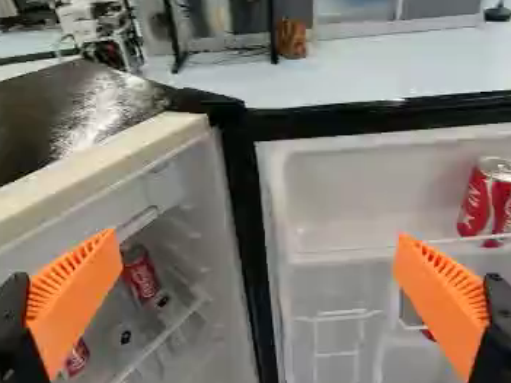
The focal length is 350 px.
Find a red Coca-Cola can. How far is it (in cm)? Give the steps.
Location: (498, 184)
Opposite edges: (482, 234), (507, 159)
Apparent span = sqrt((507 - 482)**2 + (234 - 159)**2) = 79 px
Real span ~ 9.4 cm
Depth = focal length * real span / apparent span = 350 * 9.4 / 79 = 41.6 cm
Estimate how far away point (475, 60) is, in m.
2.869
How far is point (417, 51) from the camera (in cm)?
316.9
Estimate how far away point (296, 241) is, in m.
0.433
